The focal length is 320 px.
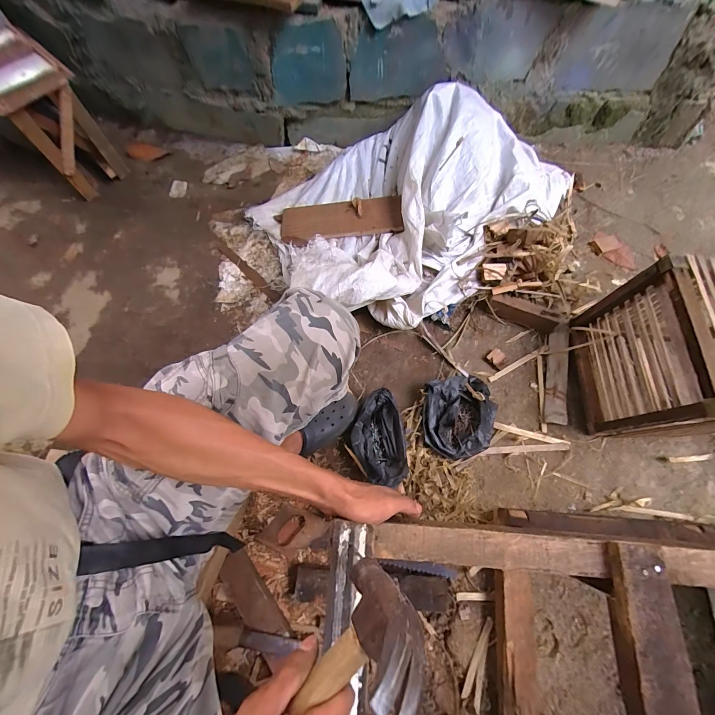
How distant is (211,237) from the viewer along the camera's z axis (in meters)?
1.035

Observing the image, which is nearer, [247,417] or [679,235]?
[247,417]

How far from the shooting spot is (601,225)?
101.2 cm

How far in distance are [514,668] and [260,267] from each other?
110.1 centimetres

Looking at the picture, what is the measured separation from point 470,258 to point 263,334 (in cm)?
74.8

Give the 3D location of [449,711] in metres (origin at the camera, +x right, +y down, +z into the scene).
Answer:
(0.176, 0.678, 0.612)

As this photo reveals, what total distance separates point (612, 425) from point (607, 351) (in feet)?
0.581

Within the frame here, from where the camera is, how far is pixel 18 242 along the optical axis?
1072 mm

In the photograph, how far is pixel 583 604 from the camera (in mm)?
656

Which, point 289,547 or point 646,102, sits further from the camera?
point 646,102

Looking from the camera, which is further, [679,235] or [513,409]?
[679,235]

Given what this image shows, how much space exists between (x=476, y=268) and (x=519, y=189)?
0.273 meters

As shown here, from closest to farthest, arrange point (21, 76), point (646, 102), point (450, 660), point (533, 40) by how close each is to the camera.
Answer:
point (450, 660) → point (21, 76) → point (533, 40) → point (646, 102)

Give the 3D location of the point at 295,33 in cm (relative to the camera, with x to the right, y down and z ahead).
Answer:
(-18.1, -94.3, 93.1)

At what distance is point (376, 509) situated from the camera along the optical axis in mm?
371

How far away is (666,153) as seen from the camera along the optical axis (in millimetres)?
1138

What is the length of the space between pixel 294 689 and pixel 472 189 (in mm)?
1081

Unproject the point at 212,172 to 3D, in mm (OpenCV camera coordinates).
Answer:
(-511, -651, 1123)

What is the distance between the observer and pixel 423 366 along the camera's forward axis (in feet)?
2.859

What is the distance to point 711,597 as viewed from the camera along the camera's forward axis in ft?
2.050

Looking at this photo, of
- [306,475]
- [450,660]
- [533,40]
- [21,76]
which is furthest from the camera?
[533,40]

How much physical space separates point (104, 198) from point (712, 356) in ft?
5.399

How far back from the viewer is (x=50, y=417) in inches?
9.60
